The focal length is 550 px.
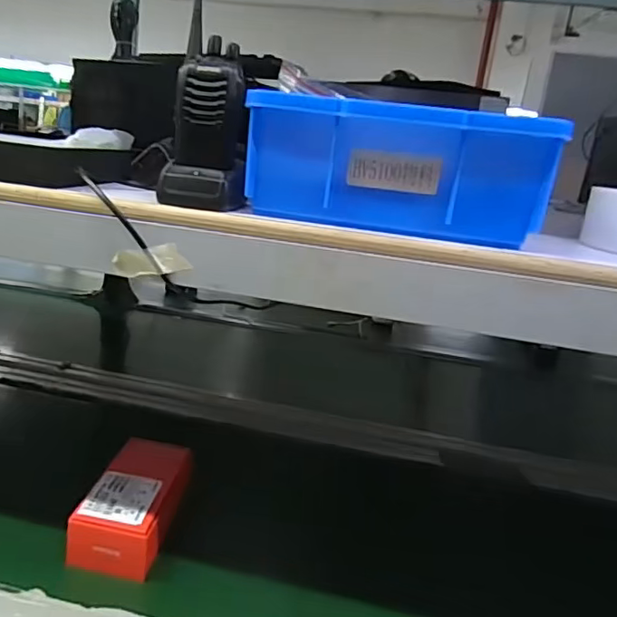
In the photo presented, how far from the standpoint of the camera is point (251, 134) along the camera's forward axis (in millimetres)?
428

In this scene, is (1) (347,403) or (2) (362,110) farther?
(1) (347,403)

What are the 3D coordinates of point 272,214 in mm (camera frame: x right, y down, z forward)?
(-31, -78, 445)

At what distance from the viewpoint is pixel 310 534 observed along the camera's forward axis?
2.929 ft

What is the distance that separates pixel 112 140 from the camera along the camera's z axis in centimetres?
57.5

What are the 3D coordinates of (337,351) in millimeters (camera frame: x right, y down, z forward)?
(77, 119, 1594)

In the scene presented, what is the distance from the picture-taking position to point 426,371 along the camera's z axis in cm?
156.3

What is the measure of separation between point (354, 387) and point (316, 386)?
4.29 inches

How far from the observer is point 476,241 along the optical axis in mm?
437

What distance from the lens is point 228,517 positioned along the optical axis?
0.90m

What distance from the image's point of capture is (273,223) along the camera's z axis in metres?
0.43

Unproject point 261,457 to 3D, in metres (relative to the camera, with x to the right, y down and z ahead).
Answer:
(-0.082, 0.249, 0.933)

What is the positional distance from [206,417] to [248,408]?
7.6 cm

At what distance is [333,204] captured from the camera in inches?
17.14

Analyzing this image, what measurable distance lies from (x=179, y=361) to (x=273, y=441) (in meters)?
0.88

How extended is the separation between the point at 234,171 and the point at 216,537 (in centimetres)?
65.3

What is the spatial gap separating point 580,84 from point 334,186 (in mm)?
2245

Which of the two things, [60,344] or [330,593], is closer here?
[330,593]

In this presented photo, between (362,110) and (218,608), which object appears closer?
(362,110)

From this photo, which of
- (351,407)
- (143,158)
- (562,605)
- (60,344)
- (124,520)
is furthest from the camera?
(60,344)

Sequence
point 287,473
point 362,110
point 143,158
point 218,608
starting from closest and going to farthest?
1. point 362,110
2. point 143,158
3. point 218,608
4. point 287,473

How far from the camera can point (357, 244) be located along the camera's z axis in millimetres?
427

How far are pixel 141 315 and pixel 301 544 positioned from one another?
3.316 feet
